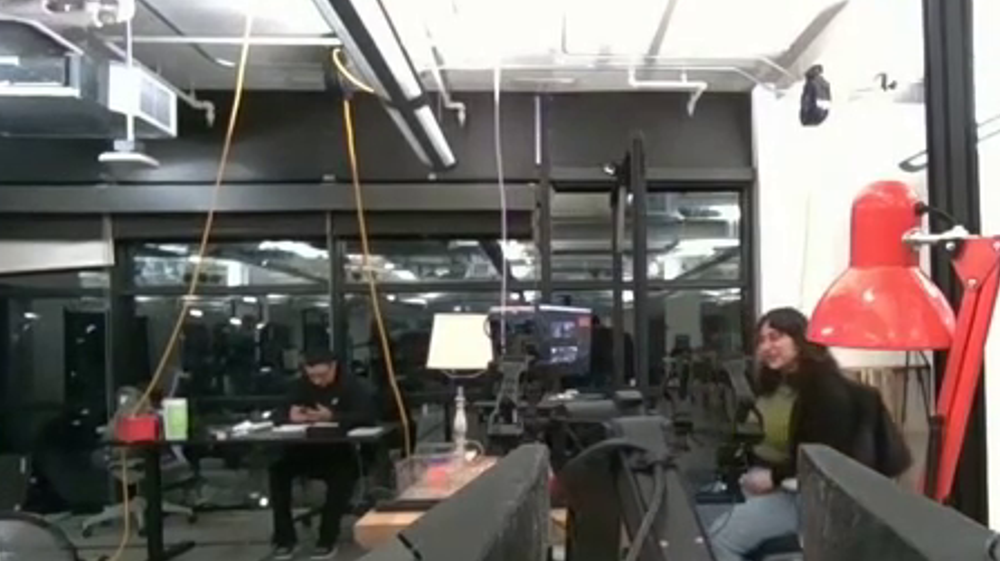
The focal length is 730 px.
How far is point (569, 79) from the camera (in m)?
4.925
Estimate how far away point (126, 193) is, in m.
4.934
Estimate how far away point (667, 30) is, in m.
4.308
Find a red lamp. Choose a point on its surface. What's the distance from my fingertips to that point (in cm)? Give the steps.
Where the fingertips would meet: at (678, 475), depth ≈ 11.0 cm
Red lamp: at (882, 309), depth ≈ 57.6 cm
Forward = object depth - fingertip depth = 57.6 - 11.0 = 46.6 cm
Right of the fingertips ≈ 20.6 cm
Down from the fingertips ≈ -5.0 cm
Distance = sqrt(forward^2 + right^2 + down^2) = sqrt(46.6^2 + 20.6^2 + (-5.0)^2) = 51.2 cm
